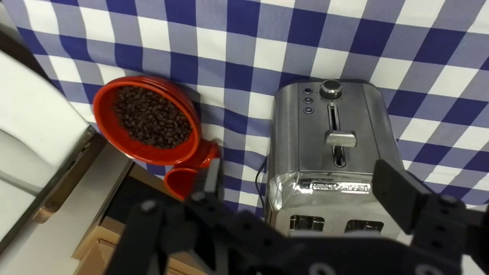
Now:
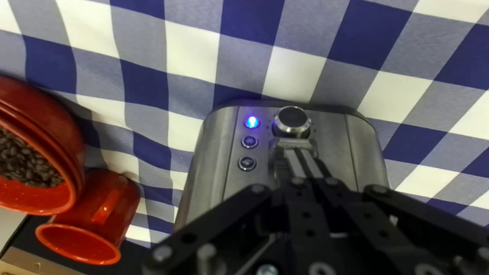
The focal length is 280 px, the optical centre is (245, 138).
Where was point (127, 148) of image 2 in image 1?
[220, 120]
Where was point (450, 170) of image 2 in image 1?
[434, 121]
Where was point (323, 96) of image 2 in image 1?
[348, 74]
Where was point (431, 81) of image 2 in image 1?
[411, 61]
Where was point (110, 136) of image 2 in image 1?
[209, 113]
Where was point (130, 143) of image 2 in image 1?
[222, 116]
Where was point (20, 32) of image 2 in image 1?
[170, 50]
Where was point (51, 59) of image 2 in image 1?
[185, 64]
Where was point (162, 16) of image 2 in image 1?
[255, 35]
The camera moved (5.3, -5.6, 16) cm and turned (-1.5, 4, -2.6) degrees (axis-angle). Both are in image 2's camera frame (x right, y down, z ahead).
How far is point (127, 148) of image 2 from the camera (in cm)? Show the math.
Match in image 1: (220, 120)
Lens distortion: small
With the camera's turn undone = (220, 120) rotated by (1.5, -4, 2.6) degrees = (201, 111)
Parallax in x = 201 − 127 = 74 px
Pixels from centre = 201 − 245 = -44 px
Depth = (focal length × move right − pixels from centre × move ahead) / parallax = (280 × 5.3 − (-44) × 16) / 74 = (1484 − (-704)) / 74 = 2188 / 74 = 29.6 cm
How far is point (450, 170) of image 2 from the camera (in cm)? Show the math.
Match in image 1: (434, 121)
Lens distortion: small
With the camera's turn undone = (434, 121) rotated by (1.5, -4, 2.6) degrees = (408, 122)
Parallax in y = 122 − 170 = -48 px
Pixels from centre = 122 − 138 = -16 px
Depth = (focal length × move down − pixels from centre × move ahead) / parallax = (280 × (-5.6) − (-16) × 16) / (-48) = (-1568 − (-256)) / (-48) = -1312 / (-48) = 27.3 cm
